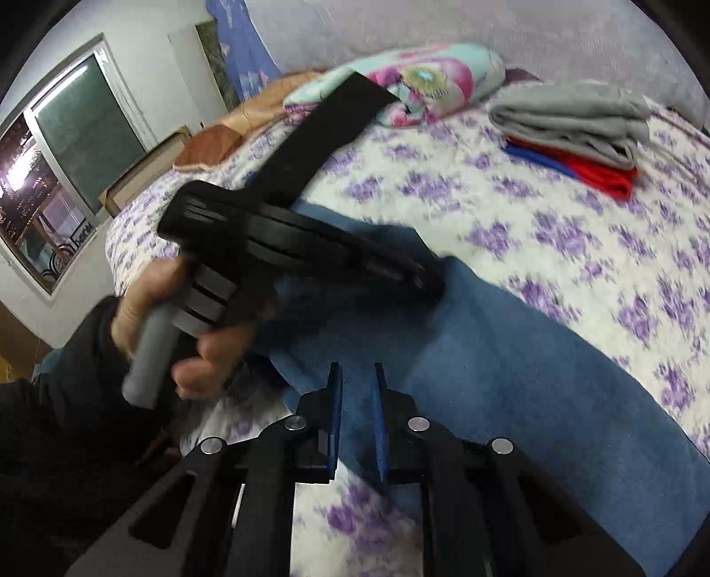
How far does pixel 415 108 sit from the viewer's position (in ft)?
1.207

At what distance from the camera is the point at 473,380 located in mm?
143

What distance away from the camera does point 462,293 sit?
17.5 cm

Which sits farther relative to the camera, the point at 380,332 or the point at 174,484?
the point at 380,332

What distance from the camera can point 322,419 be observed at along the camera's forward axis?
8.5 cm

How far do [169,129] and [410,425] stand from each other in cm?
175.7

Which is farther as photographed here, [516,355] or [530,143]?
[530,143]

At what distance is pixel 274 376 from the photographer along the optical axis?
19.8 cm

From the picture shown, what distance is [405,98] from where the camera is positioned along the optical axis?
35.8 centimetres

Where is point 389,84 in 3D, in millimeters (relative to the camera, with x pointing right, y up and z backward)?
(55, 377, -359)

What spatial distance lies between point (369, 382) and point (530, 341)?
104mm

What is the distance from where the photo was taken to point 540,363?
0.133 meters

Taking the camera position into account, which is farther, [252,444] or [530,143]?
[530,143]

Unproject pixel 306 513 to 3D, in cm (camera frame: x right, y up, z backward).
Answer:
(-3.2, -13.4, -13.4)

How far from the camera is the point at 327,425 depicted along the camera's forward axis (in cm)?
8.2

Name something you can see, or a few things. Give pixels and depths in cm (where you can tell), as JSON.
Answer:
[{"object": "jeans", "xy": [510, 377], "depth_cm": 13.6}, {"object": "window", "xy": [57, 177]}, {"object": "floral blanket", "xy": [399, 84], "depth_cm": 34.4}]

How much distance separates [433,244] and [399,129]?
0.902ft

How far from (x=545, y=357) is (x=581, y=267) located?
0.378ft
